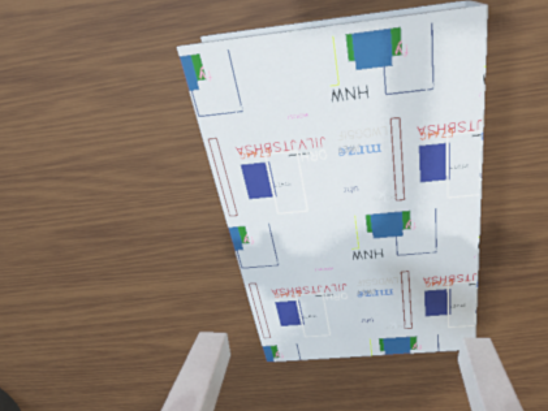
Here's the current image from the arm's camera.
how far do my fingers have to go to hit the book at (x=350, y=176), each way
Tell me briefly.
Should be 0.002 m to the right, 0.020 m up and 0.084 m forward.

how far do my fingers have to go to hit the point at (x=388, y=113), each way
Tell me briefly.
Should be 0.017 m to the right, 0.048 m up and 0.084 m forward.

how far do my fingers have to go to hit the point at (x=389, y=165), each way
Tell me briefly.
Should be 0.019 m to the right, 0.025 m up and 0.084 m forward.

